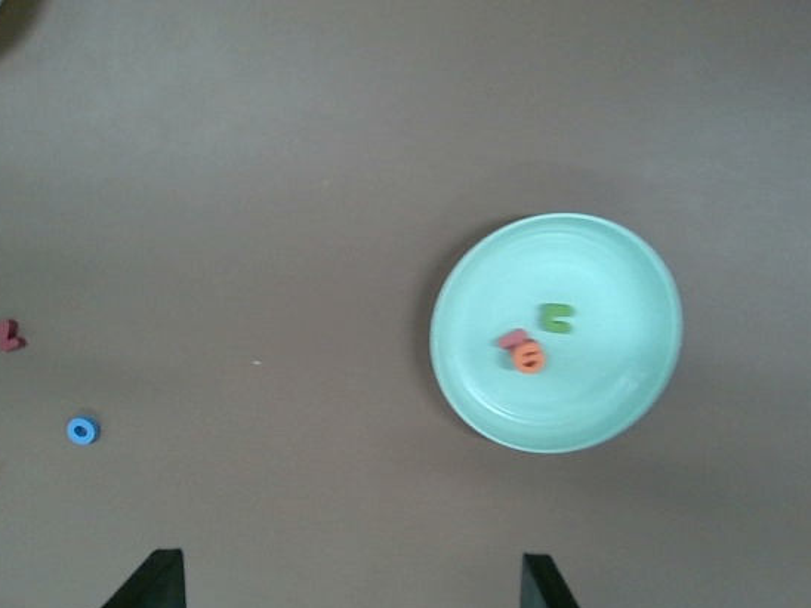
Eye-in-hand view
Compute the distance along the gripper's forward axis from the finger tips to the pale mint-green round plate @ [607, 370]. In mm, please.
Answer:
324
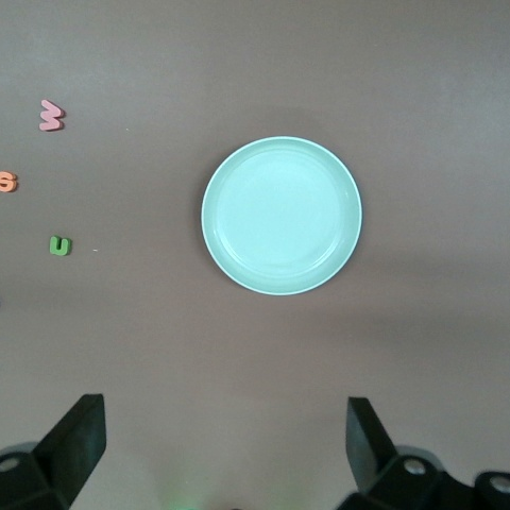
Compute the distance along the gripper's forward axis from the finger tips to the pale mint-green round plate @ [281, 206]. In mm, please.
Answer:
374
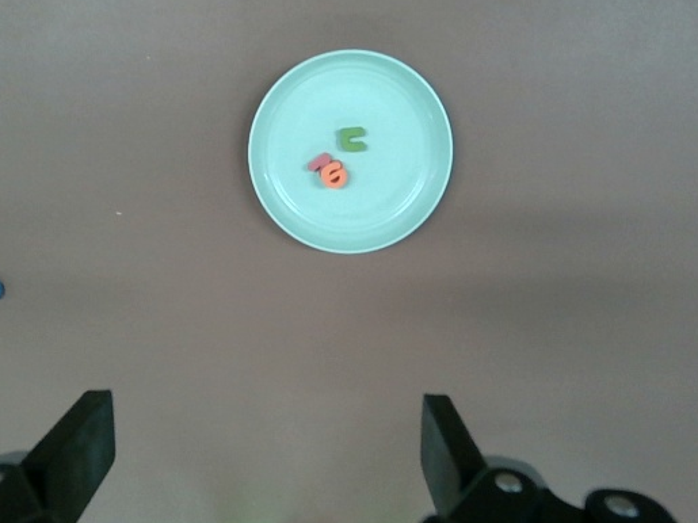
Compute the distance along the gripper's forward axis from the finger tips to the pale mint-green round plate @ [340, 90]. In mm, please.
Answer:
369
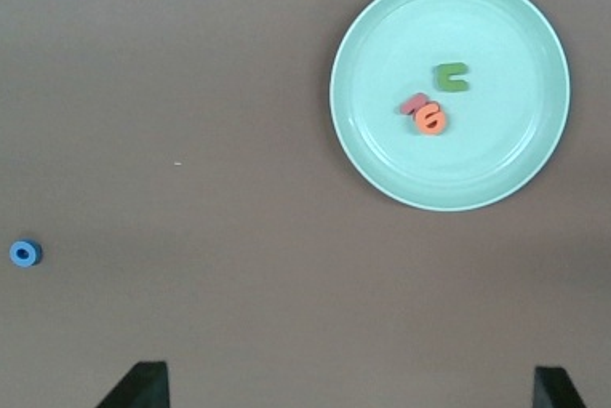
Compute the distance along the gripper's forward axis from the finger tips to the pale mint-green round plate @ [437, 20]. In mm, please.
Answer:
372
